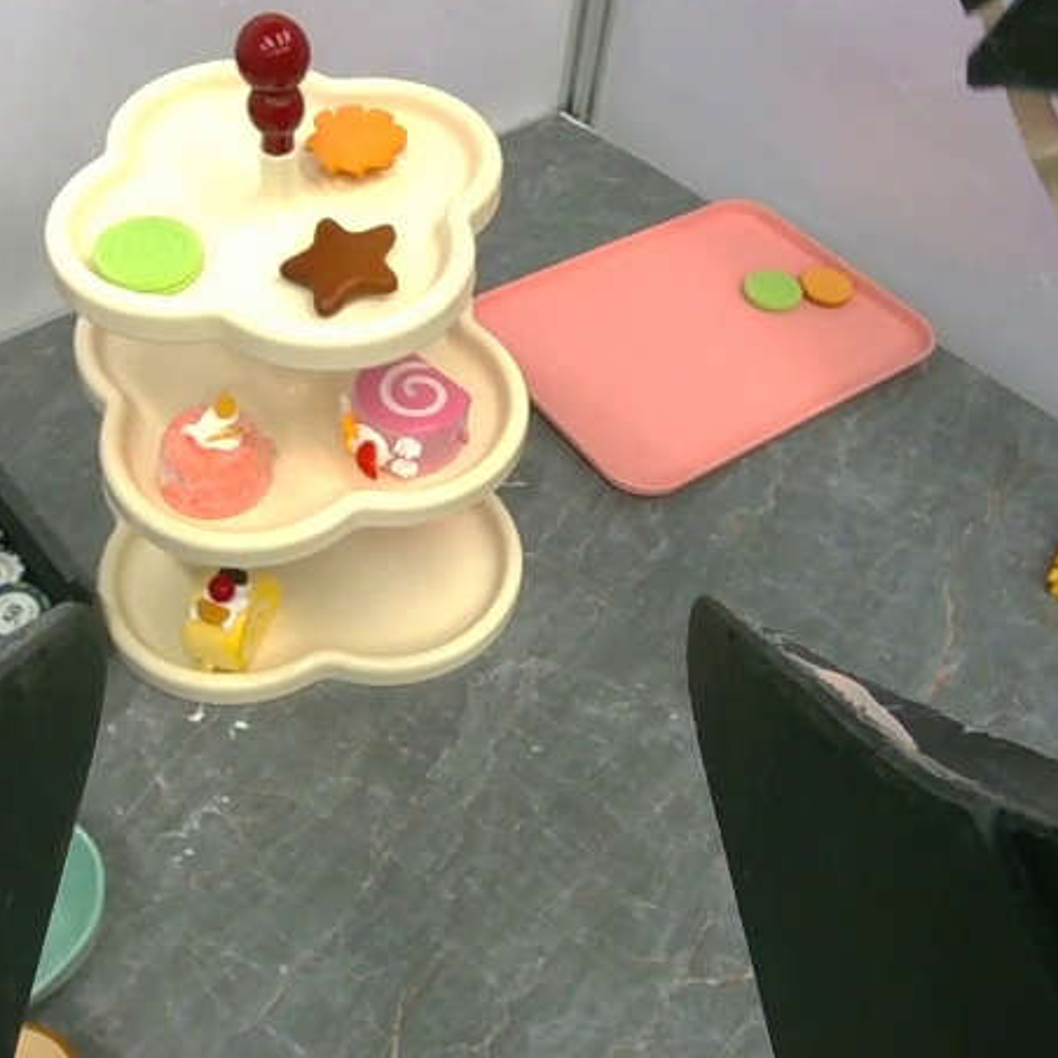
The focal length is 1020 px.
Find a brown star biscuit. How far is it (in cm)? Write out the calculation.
Pixel: (342, 265)
Edges: (289, 282), (394, 242)
Span in the image = √((394 - 289)² + (282 - 242)²) = 112 px
True span ≈ 4.6 cm
Depth = focal length × true span / span in the image = 1020 × 4.6 / 112 = 41.9 cm
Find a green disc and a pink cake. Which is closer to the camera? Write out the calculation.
Green disc: pixel (146, 253), depth ≈ 41.5 cm
Pink cake: pixel (216, 459), depth ≈ 47.0 cm
Compare the depths: 41.5 < 47.0
Answer: green disc
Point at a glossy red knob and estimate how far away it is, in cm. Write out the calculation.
Pixel: (272, 47)
Edges: (272, 12), (272, 155)
Span in the image = 155 - 12 = 143 px
True span ≈ 5.5 cm
Depth = focal length × true span / span in the image = 1020 × 5.5 / 143 = 39.2 cm
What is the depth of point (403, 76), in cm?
85.1
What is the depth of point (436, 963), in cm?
47.0
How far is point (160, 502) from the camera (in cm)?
48.0
